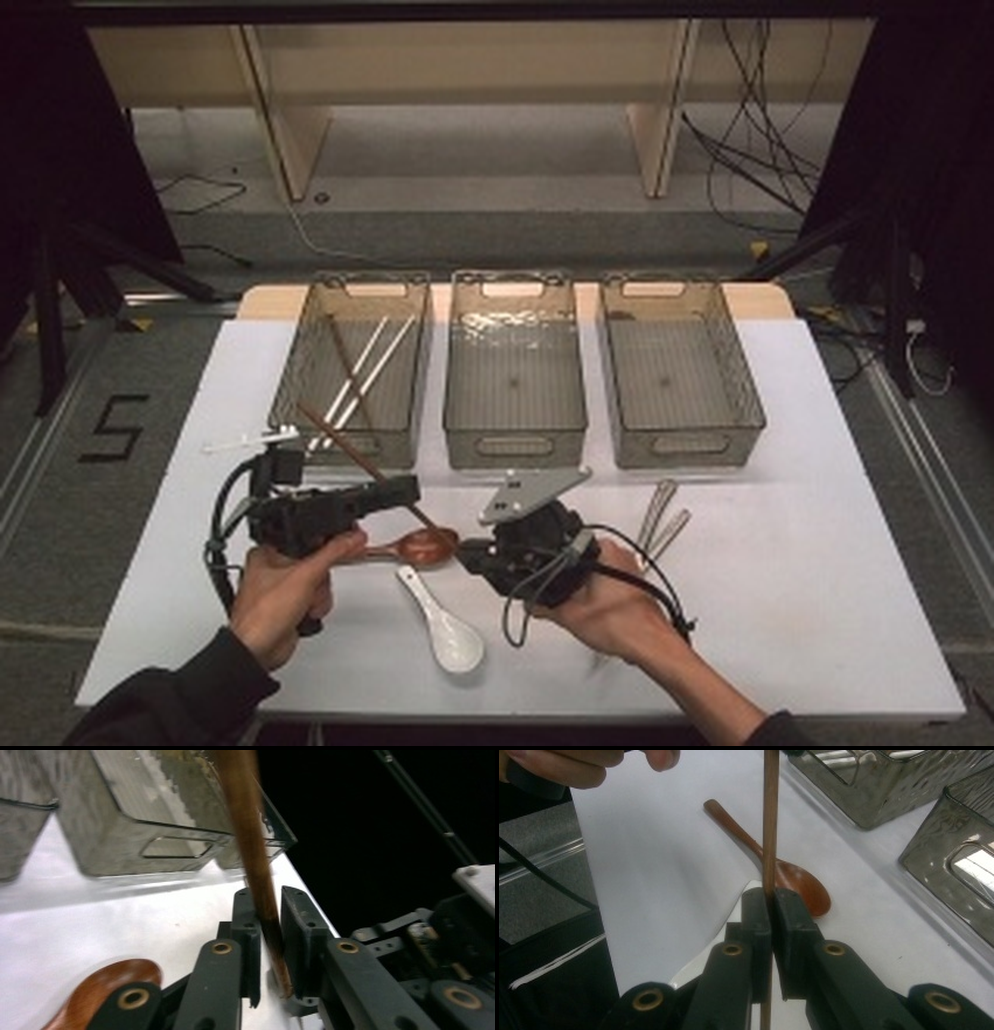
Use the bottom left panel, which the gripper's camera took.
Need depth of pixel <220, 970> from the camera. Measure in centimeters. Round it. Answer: 6 centimeters
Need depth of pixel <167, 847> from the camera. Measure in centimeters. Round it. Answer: 24 centimeters
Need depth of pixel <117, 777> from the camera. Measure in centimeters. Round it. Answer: 31 centimeters
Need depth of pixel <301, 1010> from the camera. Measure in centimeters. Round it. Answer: 15 centimeters
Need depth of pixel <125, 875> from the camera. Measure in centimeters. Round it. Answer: 24 centimeters
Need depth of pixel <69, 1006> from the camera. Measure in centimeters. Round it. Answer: 15 centimeters
